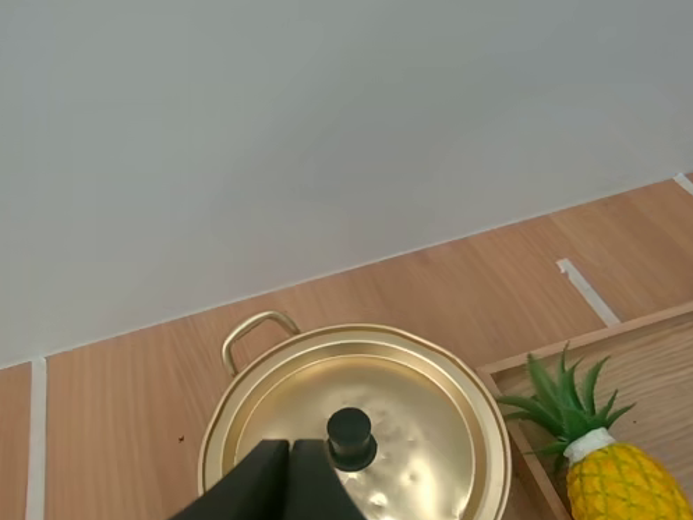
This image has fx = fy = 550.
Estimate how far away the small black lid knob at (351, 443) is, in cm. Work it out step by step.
Physical span: about 3.5 cm
Endpoints: (341, 408), (359, 470)
Span in pixels = sqrt((359 - 341)^2 + (470 - 408)^2) = 65 px
Depth = focal length * physical span / span in pixels = 550 * 3.5 / 65 = 29.6 cm
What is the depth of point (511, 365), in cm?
38.5
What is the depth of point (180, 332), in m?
0.457
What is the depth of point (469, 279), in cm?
47.0
